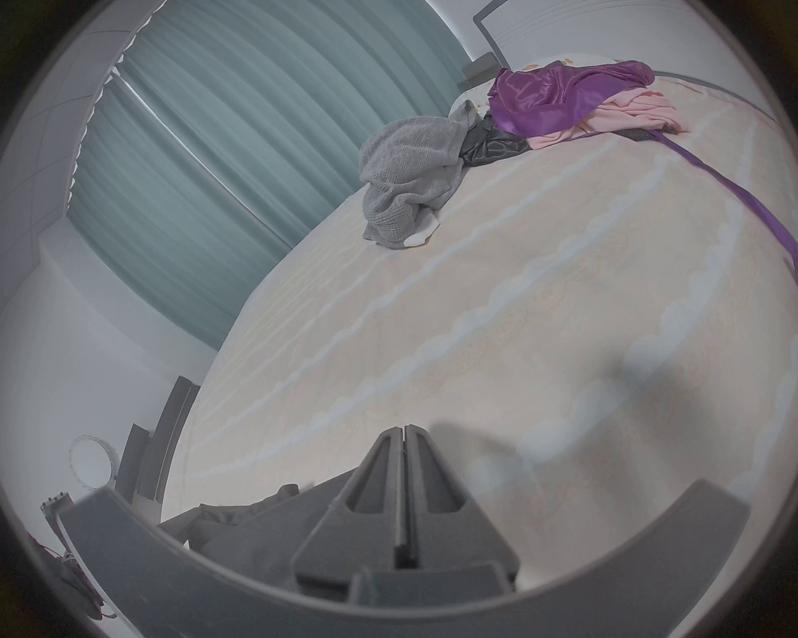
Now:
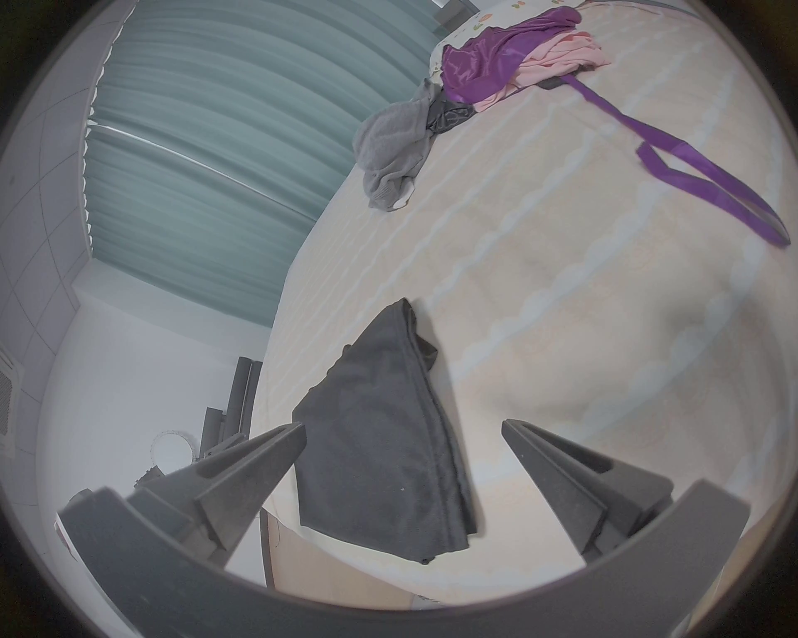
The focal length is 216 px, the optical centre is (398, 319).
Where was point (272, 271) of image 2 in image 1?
[235, 291]
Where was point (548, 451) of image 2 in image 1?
on the gripper
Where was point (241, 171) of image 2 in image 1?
[230, 174]
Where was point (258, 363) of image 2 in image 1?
[197, 387]
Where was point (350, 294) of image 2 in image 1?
[310, 368]
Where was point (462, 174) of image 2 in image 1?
[538, 213]
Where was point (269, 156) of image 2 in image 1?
[263, 167]
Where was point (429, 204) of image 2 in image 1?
[477, 248]
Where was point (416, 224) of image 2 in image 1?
[452, 278]
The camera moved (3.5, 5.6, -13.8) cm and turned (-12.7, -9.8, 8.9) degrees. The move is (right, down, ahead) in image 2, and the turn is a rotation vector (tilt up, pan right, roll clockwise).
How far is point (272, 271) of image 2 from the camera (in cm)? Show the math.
Match in image 1: (235, 291)
Lens distortion: too large to triangulate
Estimated depth ≈ 185.9 cm
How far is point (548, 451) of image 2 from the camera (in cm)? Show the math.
Match in image 1: it moves with the camera, so can't triangulate
Estimated depth ≈ 5.8 cm
